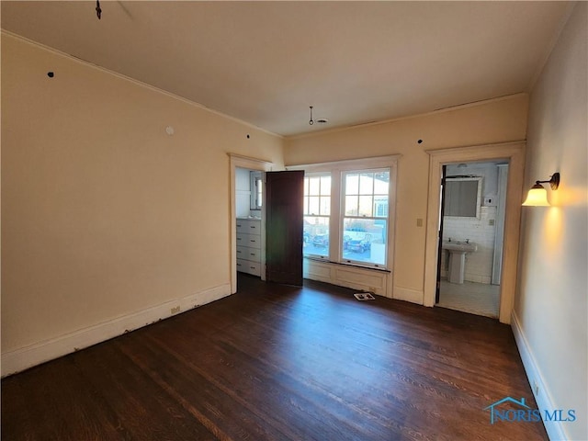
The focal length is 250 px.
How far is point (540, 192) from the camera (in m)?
1.84
